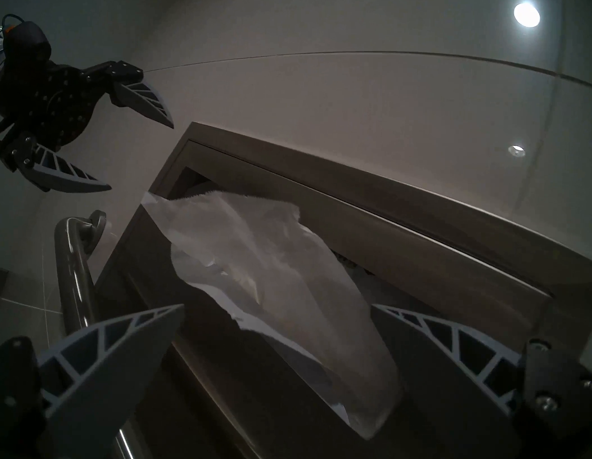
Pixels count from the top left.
<question>Which has more distance from the camera: point 180,129 or point 135,49? Reply in plain English.</question>
<answer>Point 135,49 is the farther one.</answer>
<question>Please tell me the depth of point 428,249 as seen from the camera. (Unit: cm) Reply in plain English.</question>
<answer>Close to 15.2cm.</answer>
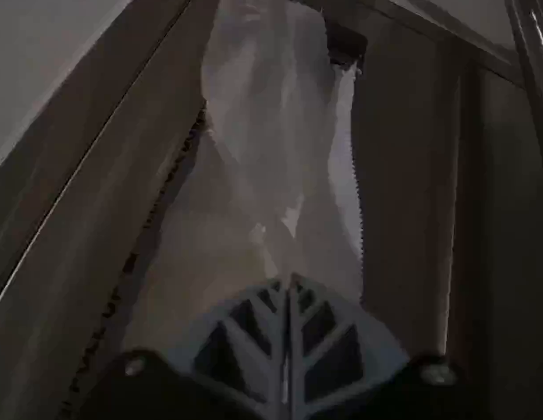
<question>Which has more distance from the camera: point 21,295 or point 282,361? Reply in plain English.</question>
<answer>Point 21,295 is the farther one.</answer>
<question>Please tell me the depth of point 133,197 as seen from the camera. (Unit: cm) Reply in plain English.</question>
<answer>Close to 17.1cm.</answer>
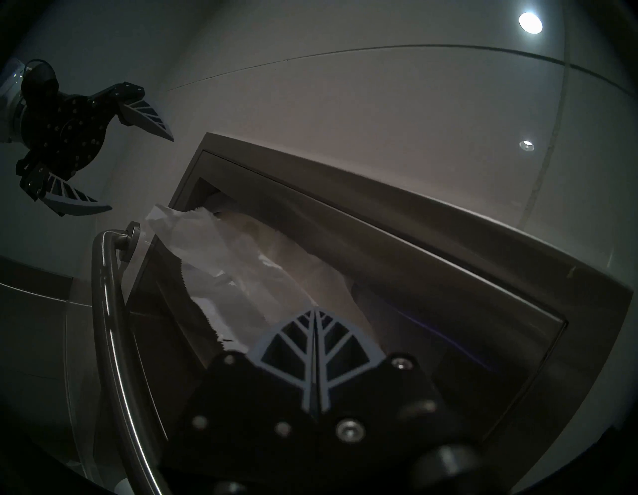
<question>Which has more distance from the camera: point 481,389 or point 113,400? Reply in plain English.</question>
<answer>Point 113,400 is the farther one.</answer>
<question>Please tell me the depth of point 531,408 as seen from the camera. (Unit: cm) Reply in plain English.</question>
<answer>Close to 7.2cm.</answer>
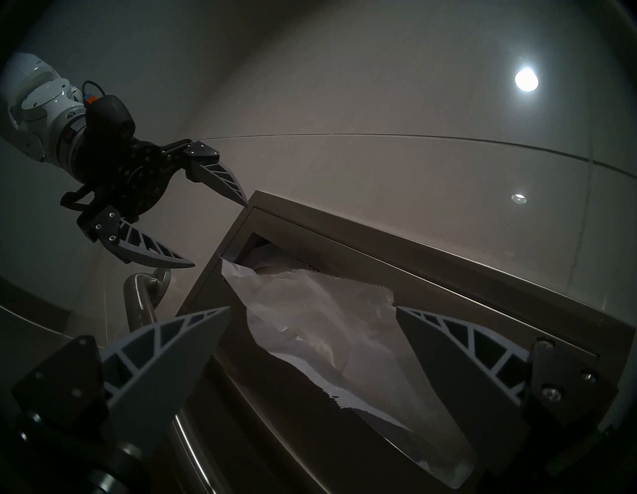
<question>Which has more distance from the camera: point 397,73 or point 197,467? Reply in plain English.</question>
<answer>Point 397,73 is the farther one.</answer>
<question>Please tell me the depth of point 477,94 as seen from the camera. (Unit: cm) Reply in plain English.</question>
<answer>Close to 22.9cm.</answer>
